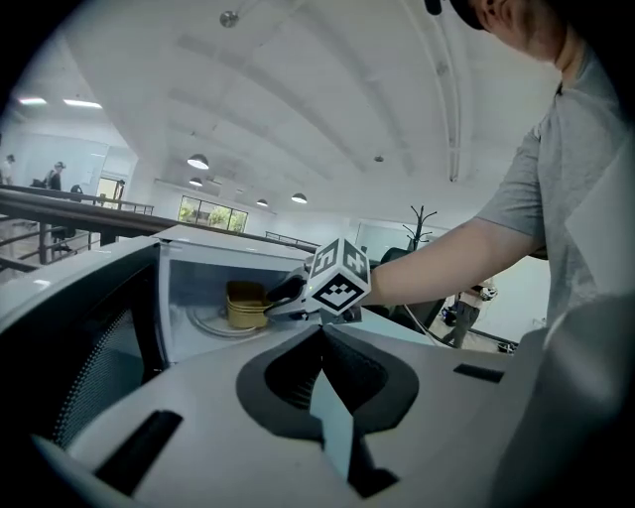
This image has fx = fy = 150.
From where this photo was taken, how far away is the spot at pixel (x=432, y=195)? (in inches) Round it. Around 126 in
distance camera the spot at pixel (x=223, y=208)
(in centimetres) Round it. Around 563 cm
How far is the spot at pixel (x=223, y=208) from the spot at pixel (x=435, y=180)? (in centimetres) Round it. Around 751 cm
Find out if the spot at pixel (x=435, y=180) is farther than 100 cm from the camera Yes
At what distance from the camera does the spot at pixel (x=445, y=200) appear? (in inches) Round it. Around 117 in
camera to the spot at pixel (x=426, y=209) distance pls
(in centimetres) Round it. Around 330 cm
